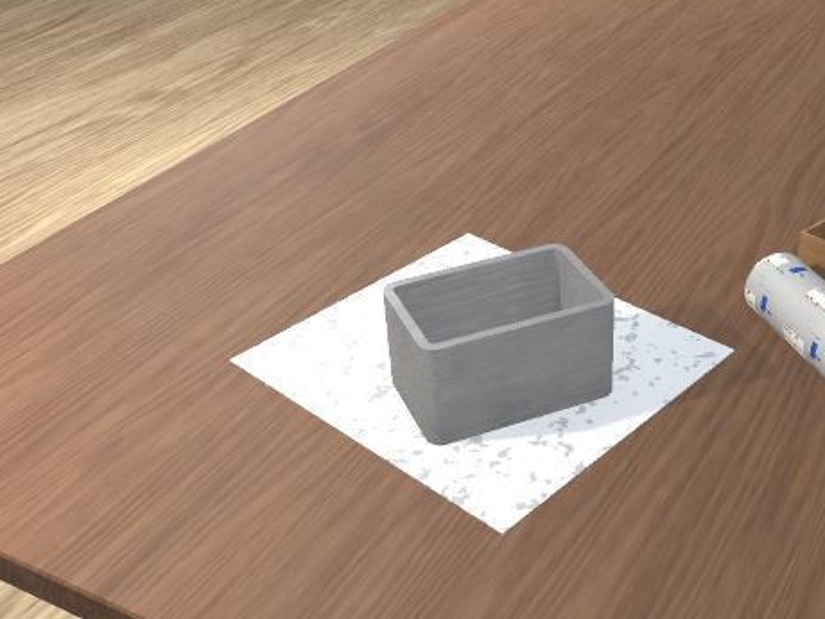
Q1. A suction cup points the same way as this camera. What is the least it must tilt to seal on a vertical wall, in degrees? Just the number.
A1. 33

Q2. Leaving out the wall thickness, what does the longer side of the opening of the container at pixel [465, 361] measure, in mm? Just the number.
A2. 130

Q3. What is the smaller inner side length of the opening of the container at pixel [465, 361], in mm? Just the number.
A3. 79

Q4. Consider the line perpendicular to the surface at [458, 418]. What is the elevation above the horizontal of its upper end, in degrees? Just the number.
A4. 0

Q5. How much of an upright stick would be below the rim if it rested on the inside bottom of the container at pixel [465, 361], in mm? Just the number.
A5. 73

